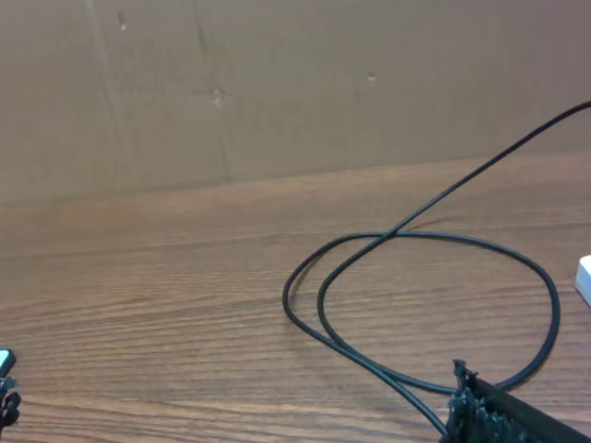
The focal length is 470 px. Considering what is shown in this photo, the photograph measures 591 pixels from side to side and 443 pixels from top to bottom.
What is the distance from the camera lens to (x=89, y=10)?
55.2 centimetres

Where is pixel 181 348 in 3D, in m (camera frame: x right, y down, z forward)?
(-0.091, 0.101, 0.364)

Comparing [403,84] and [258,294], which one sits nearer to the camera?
[258,294]

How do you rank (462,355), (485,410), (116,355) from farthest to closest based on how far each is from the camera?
(116,355) > (462,355) > (485,410)

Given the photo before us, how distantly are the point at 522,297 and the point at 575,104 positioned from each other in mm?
304

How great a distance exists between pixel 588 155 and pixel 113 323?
532 millimetres

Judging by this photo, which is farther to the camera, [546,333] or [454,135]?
[454,135]

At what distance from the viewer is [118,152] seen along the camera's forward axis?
0.637 metres

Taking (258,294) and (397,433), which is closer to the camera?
(397,433)

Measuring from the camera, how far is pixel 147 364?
0.351 metres

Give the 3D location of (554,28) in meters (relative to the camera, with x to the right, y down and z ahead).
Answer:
(0.266, -0.202, 0.534)

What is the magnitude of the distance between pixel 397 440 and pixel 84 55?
56.2cm

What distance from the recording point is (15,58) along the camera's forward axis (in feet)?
1.919

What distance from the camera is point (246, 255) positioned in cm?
47.2

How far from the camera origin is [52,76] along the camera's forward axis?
1.944ft

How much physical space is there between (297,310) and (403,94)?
0.314 metres

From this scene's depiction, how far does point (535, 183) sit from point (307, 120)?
25.7cm

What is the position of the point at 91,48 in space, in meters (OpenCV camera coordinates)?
(-0.260, -0.222, 0.572)

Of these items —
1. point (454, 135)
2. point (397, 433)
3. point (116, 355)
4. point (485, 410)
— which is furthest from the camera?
point (454, 135)

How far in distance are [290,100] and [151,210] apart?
22.6 cm

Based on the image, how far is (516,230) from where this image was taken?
1.486 feet

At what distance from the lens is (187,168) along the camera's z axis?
0.639 metres

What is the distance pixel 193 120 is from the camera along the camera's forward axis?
60.8 centimetres
